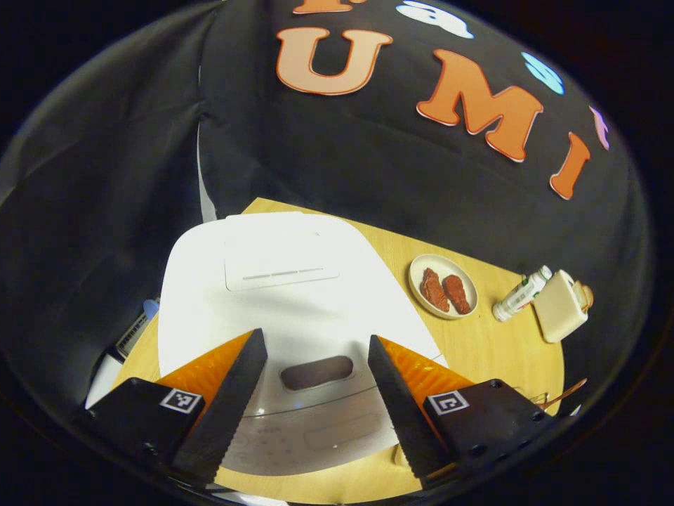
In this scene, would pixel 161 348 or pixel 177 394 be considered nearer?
pixel 177 394

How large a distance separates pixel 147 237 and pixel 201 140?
1.385ft

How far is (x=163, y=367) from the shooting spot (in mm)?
109

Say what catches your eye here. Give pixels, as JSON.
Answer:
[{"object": "white rice cooker", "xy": [287, 281]}]

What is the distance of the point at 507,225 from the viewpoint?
0.596 metres

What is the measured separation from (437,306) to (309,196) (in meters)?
0.539

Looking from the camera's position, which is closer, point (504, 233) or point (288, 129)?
point (288, 129)

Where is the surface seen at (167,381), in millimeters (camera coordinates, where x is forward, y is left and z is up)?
(68, 81, -73)

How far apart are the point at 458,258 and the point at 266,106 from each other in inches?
30.76

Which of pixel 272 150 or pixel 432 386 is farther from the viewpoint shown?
pixel 272 150

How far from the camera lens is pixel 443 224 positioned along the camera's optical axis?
0.667 meters

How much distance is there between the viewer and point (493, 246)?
0.667m

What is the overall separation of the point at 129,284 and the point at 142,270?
3.79 inches

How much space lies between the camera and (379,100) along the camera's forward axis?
434 millimetres

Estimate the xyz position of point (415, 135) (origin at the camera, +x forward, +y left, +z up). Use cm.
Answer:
(48.9, -21.5, 34.6)

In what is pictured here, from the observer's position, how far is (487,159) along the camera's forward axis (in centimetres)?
47.0

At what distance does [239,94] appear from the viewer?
0.465m

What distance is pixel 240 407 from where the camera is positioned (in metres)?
0.084
